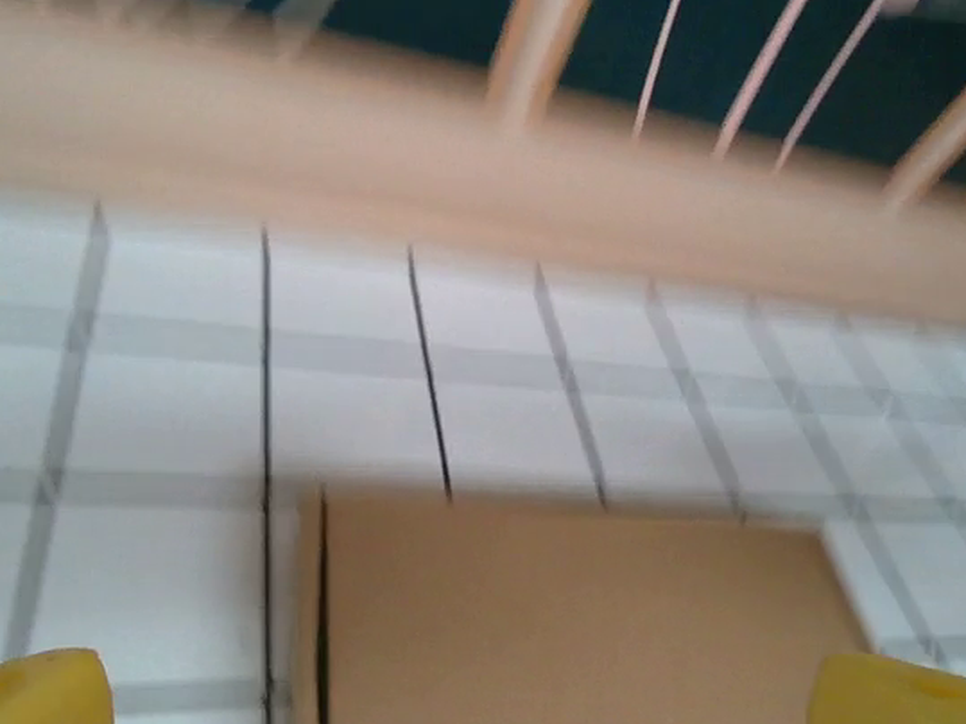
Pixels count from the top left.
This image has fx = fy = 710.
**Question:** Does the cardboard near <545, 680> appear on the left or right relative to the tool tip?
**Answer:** right

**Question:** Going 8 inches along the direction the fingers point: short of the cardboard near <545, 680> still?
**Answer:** no

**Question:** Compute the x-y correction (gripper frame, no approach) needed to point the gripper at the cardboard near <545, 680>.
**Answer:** right: 1.6 inches; down: 6.4 inches

